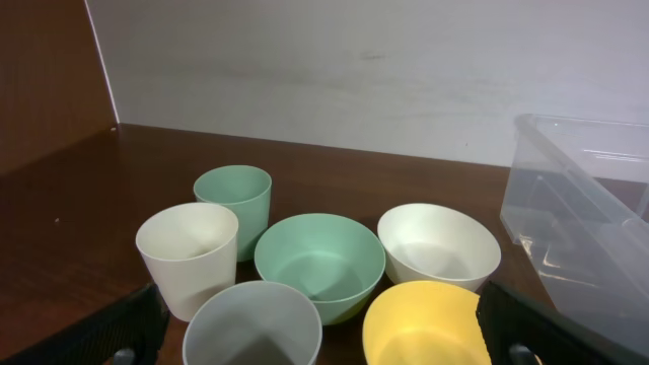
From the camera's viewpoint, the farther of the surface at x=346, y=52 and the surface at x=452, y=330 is the surface at x=346, y=52.
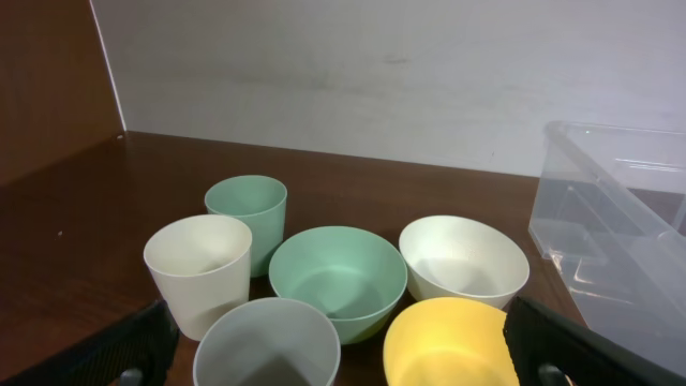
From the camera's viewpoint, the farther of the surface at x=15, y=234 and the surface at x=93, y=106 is the surface at x=93, y=106.
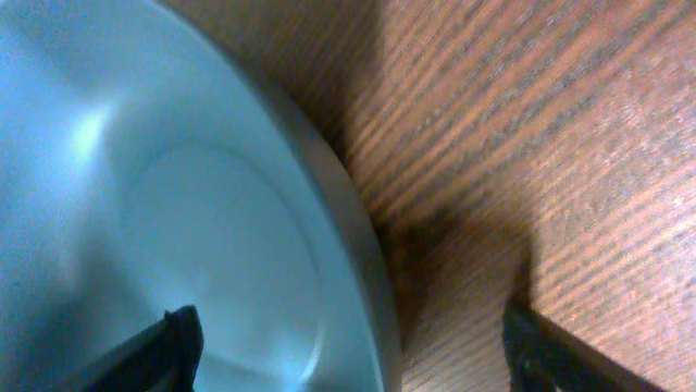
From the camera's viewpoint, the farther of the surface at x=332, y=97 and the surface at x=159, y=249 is the surface at x=159, y=249.
